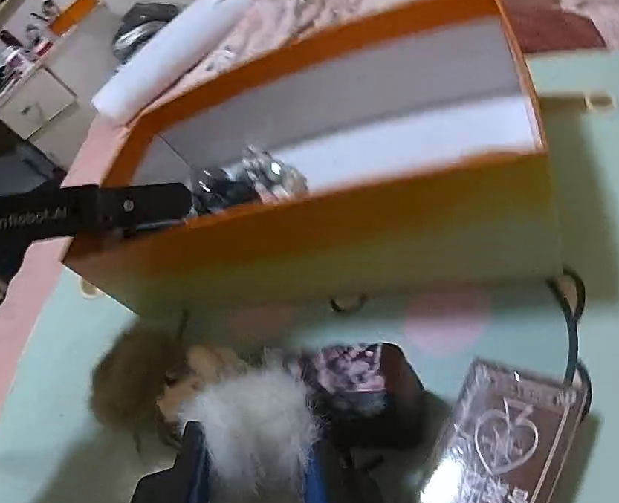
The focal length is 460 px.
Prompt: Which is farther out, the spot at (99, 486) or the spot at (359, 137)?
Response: the spot at (359, 137)

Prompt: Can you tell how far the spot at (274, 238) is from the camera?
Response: 17.3 centimetres

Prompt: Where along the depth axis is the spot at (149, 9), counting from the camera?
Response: 126.4 centimetres

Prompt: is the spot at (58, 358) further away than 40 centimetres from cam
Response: no

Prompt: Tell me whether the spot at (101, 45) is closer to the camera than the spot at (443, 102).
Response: no

